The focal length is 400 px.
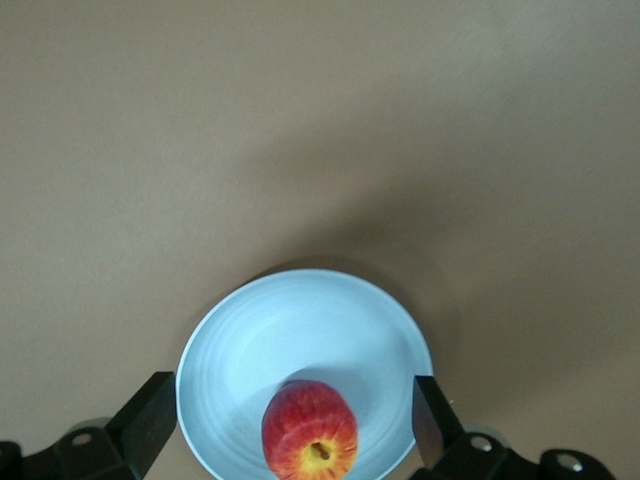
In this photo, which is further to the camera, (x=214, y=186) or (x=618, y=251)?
(x=618, y=251)

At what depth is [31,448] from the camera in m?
0.324

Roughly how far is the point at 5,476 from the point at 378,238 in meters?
0.264

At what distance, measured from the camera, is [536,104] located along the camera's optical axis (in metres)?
0.315

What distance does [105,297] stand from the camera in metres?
0.309

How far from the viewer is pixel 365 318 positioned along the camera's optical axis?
0.320 m

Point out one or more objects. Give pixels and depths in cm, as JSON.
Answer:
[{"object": "apple", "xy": [309, 434], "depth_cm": 27.0}, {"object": "blue plate", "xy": [256, 337], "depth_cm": 31.9}]

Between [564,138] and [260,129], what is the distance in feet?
0.792

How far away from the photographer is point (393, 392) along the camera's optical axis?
1.084 ft

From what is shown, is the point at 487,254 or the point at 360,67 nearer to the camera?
the point at 360,67

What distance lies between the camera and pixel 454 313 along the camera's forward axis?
337 mm

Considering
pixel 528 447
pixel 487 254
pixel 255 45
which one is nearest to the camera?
pixel 255 45

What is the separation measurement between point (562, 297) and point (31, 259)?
430 millimetres

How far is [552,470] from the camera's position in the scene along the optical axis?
0.307ft

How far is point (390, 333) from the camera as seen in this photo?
320 mm

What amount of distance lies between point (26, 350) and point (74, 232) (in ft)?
0.340

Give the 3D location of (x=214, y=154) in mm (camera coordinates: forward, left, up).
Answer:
(300, 79, 63)

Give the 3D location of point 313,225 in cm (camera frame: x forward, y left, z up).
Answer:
(31.5, 0.5, 1.1)
